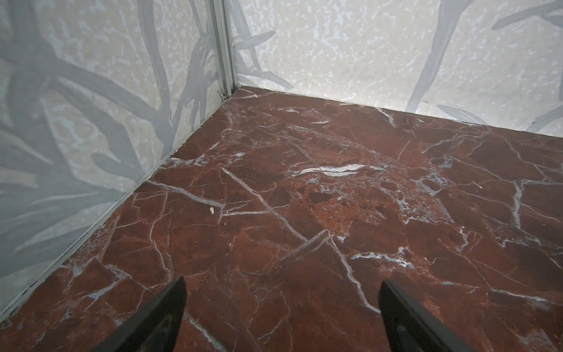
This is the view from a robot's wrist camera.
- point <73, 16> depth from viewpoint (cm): 20.2
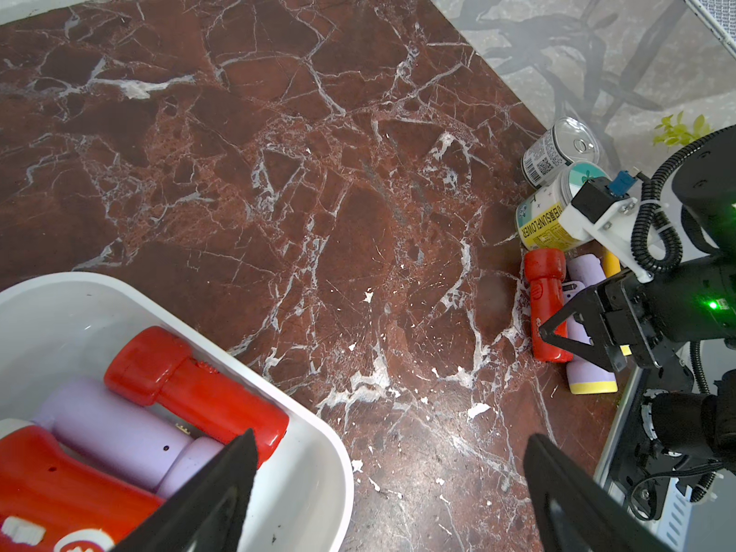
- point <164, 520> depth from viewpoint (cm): 6.6
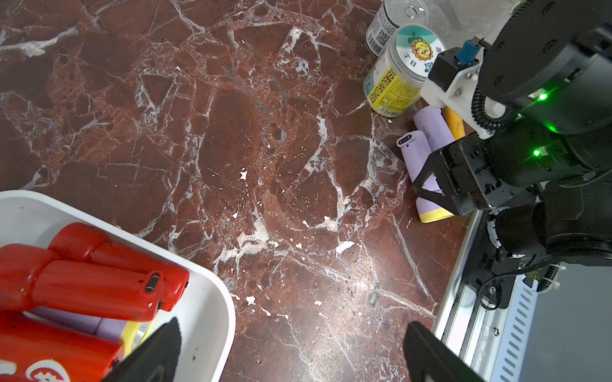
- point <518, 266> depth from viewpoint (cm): 38.7
